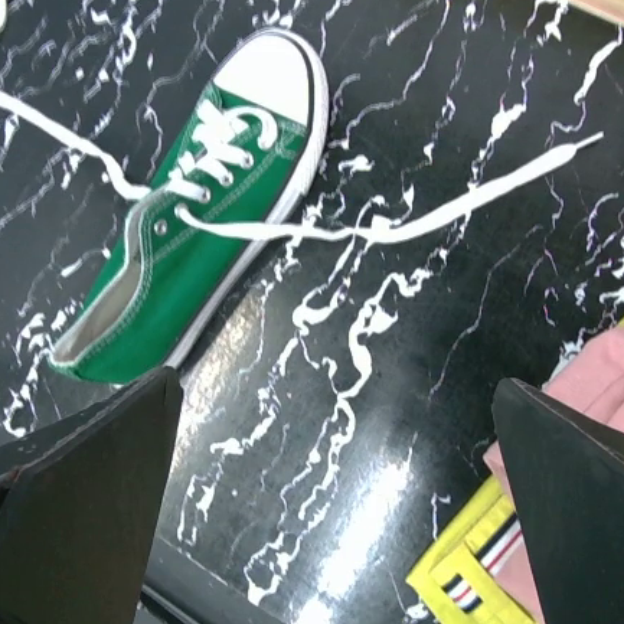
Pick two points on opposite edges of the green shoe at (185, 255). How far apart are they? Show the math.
Real size ≈ 24.6 cm
Edges: (109, 381), (310, 49)
Size in the image = √((310 − 109)² + (381 − 49)²) = 388 px
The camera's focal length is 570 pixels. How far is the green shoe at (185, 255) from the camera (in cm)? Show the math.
Distance = focal length × real size / size in the image = 570 × 24.6 / 388 = 36.1 cm
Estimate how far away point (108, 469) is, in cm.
10.6
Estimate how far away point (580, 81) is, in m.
0.37
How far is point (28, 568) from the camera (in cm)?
7.9
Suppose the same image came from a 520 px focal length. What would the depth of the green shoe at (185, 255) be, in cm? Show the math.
Distance = focal length × real size / size in the image = 520 × 24.6 / 388 = 33.0 cm
